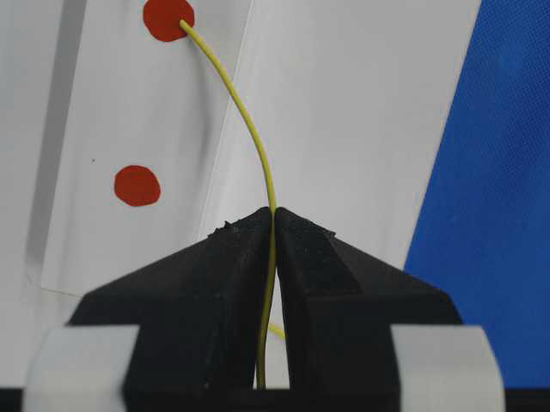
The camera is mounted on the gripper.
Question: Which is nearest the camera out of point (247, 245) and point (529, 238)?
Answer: point (247, 245)

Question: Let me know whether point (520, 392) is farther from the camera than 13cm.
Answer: no

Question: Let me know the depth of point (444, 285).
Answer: ~24.8cm

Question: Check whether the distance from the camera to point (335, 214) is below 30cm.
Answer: yes

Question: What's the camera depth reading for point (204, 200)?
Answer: ~20.6cm

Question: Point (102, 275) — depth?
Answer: ~21.2cm

